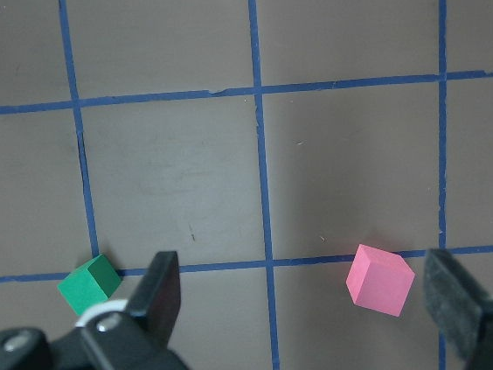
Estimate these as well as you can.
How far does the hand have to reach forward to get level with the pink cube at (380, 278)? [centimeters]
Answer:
31.2
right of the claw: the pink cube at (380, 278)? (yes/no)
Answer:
Yes.
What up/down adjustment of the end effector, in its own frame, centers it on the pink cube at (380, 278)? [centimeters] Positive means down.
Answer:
17.4
